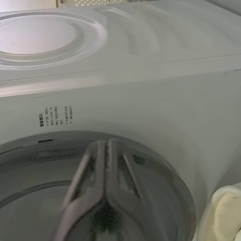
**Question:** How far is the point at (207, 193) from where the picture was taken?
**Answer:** Its depth is about 23.8 inches.

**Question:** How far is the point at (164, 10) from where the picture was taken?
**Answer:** Its depth is about 29.3 inches.

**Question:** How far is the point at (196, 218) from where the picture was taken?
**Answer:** Its depth is about 25.2 inches.

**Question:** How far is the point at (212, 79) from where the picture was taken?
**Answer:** Its depth is about 18.7 inches.

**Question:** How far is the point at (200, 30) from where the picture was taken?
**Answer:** Its depth is about 24.4 inches.

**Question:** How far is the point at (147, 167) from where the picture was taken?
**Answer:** Its depth is about 18.8 inches.

